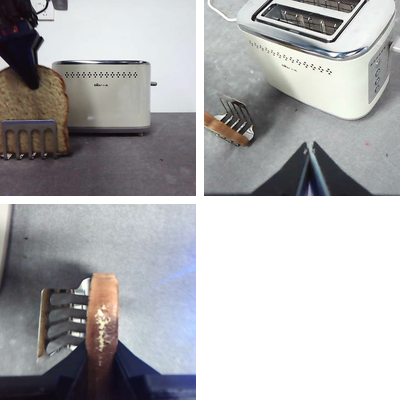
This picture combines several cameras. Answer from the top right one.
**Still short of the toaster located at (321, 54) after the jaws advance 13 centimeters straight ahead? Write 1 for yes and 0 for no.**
1

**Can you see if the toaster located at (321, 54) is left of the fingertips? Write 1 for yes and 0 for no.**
0

